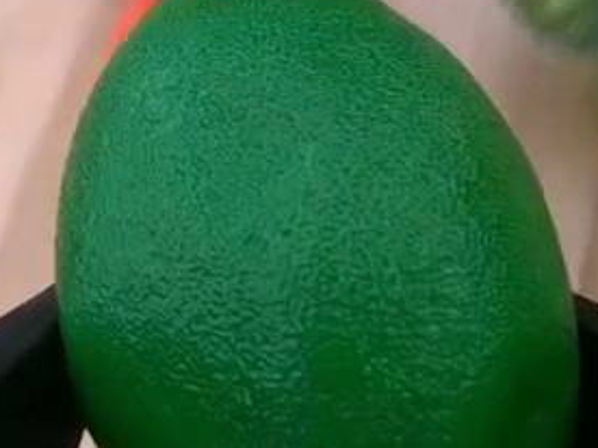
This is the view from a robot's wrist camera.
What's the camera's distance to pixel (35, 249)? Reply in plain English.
The camera sees pixel (35, 249) at a depth of 9.4 in.
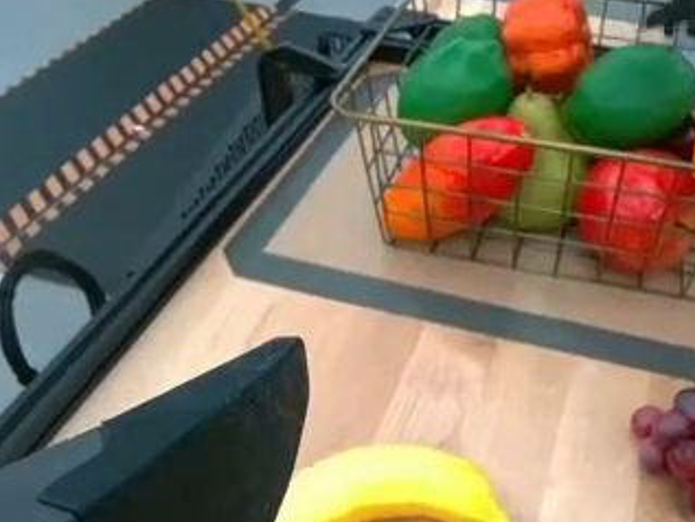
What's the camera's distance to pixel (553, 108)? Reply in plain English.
The camera sees pixel (553, 108) at a depth of 17.8 in.
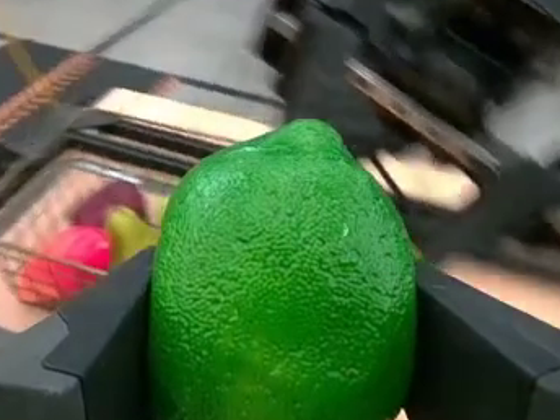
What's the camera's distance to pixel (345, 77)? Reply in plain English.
The camera sees pixel (345, 77) at a depth of 9.9 in.
